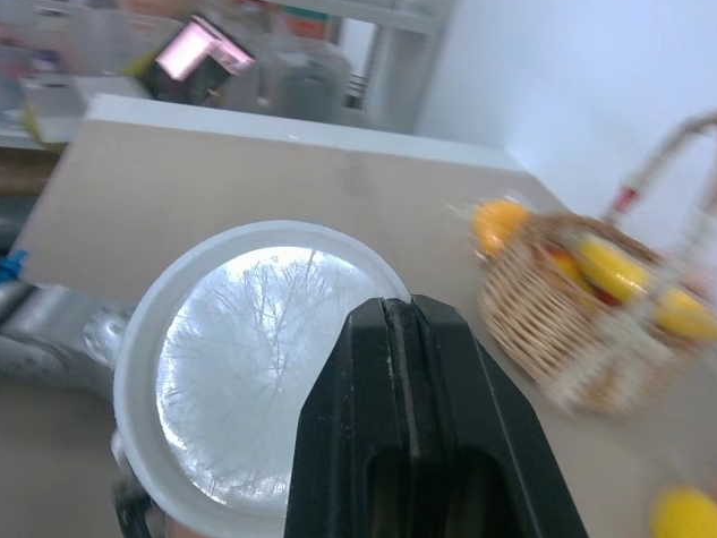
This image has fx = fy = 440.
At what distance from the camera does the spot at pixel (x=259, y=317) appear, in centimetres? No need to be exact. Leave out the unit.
12
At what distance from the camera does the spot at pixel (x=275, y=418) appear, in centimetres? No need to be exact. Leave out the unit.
11
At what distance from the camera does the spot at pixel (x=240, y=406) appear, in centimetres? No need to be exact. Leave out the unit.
11
